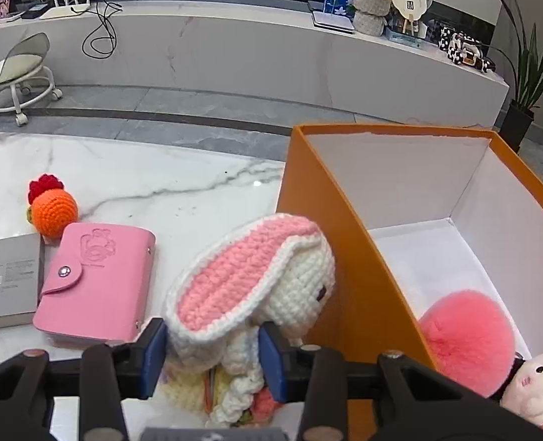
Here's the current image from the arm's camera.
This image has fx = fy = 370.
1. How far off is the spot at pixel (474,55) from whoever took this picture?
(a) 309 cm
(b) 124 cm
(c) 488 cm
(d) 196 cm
b
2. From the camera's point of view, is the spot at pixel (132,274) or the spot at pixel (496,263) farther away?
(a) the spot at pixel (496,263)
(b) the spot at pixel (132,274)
a
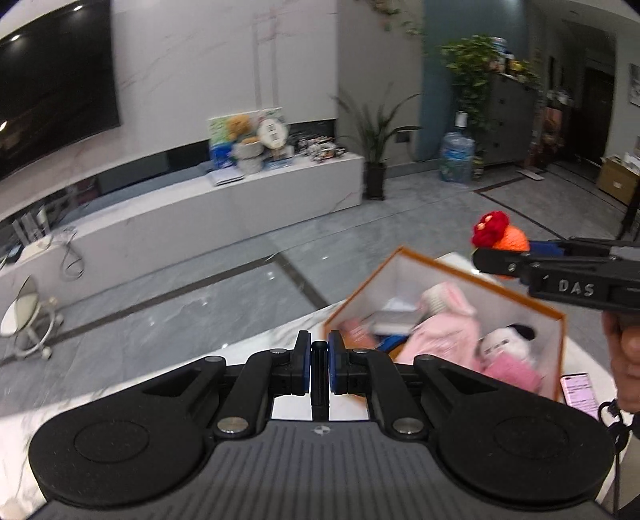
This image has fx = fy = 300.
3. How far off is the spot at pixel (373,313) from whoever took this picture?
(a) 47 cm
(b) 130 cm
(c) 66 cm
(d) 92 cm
a
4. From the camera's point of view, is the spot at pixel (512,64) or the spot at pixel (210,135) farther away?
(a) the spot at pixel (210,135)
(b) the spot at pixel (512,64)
b
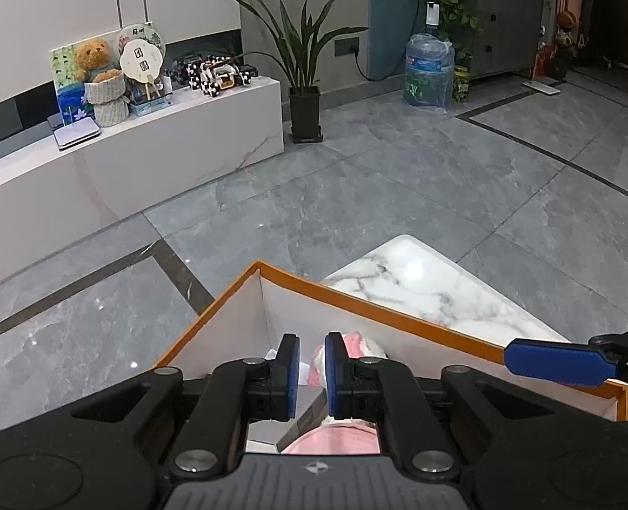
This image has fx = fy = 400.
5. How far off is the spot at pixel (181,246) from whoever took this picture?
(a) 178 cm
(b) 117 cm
b
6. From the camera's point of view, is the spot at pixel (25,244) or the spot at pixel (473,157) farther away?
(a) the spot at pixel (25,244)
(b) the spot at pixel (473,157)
b
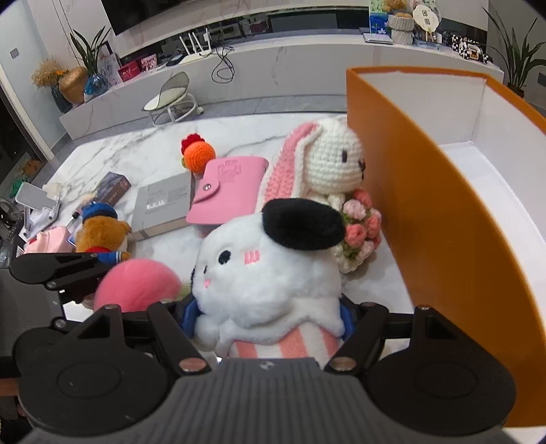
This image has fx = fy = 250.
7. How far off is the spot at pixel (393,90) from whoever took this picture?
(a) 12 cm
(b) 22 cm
b
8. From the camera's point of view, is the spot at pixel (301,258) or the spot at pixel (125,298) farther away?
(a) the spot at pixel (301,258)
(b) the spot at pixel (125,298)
b
